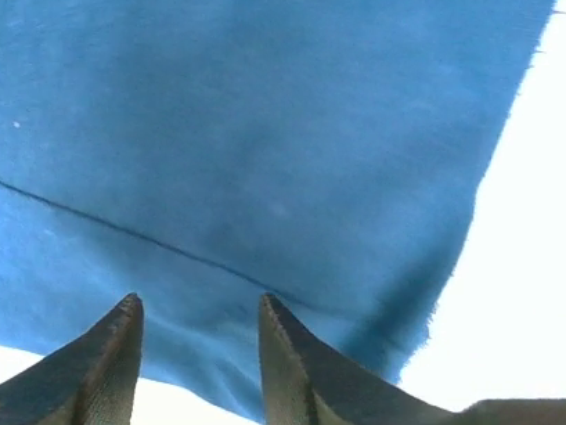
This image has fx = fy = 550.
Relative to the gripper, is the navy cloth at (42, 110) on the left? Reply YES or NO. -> YES
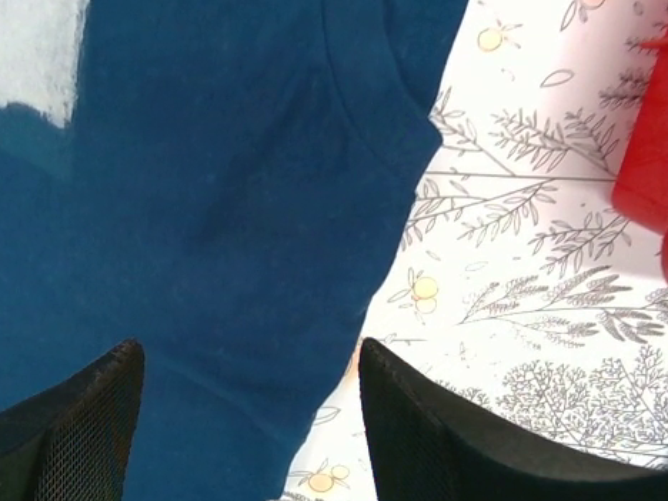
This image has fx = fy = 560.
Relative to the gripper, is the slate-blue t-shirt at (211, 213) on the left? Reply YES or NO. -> YES
